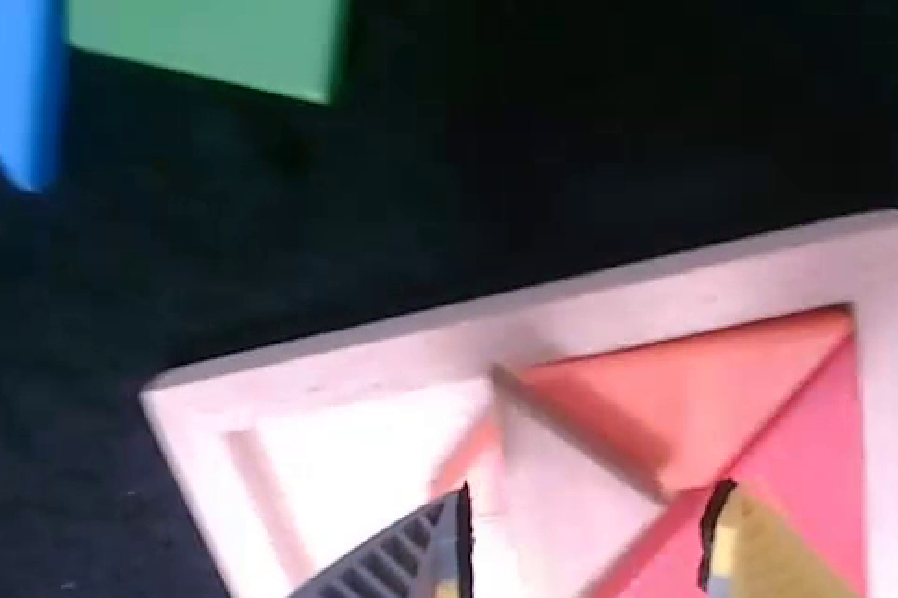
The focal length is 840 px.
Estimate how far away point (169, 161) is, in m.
0.132
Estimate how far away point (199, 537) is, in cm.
16.4
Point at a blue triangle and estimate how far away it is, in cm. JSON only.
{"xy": [2, 0], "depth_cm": 11.4}
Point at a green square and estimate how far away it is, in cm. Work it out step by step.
Location: (258, 21)
Edges: (69, 28), (343, 28)
Size in pixels = 343 - 69 = 274 px
Actual size ~ 3.8 cm
Depth = focal length * actual size / size in pixels = 840 * 3.8 / 274 = 11.6 cm
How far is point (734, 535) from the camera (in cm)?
11.5
